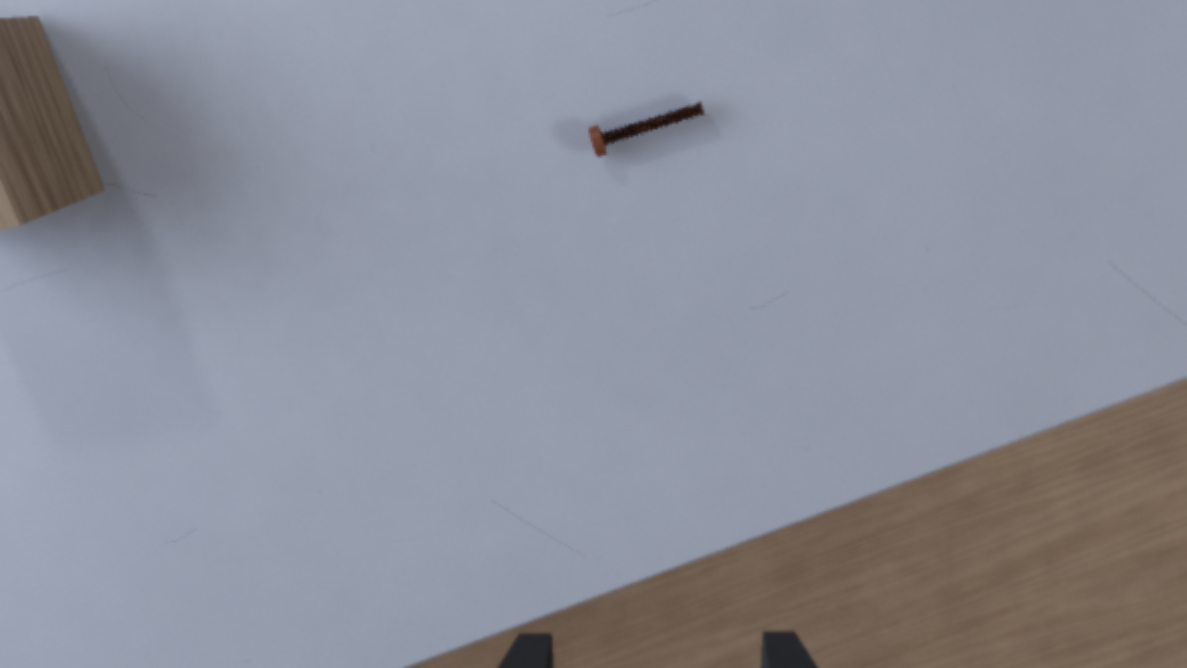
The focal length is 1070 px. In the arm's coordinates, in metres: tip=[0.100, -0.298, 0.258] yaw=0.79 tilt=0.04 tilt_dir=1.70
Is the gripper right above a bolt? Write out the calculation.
Bolt: at (639, 128)
Going straight down, the gripper lands at: (635, 232)
Gap right in the picture ≈ 0.001 m
Gap up in the picture ≈ 0.033 m
Picture right, in the arm's axes = (cos(yaw), sin(yaw)) = (cos(0.79), sin(0.79)) = (0.704, 0.710)
Picture up, in the arm's axes = (-sin(yaw), cos(yaw)) = (-0.710, 0.704)
Move = gap right × picture right + gap up × picture up = 0.001 × (0.704, 0.710) + 0.033 × (-0.710, 0.704) = (-0.023, 0.024) m
New position = tip + move = (0.100, -0.298) + (-0.023, 0.024) = (0.077, -0.274) m
Distance to move = √((-0.023)² + 0.024²) = 0.033 m
Lined up (within 0.02 m)? 0.033 ≥ 0.02, so no
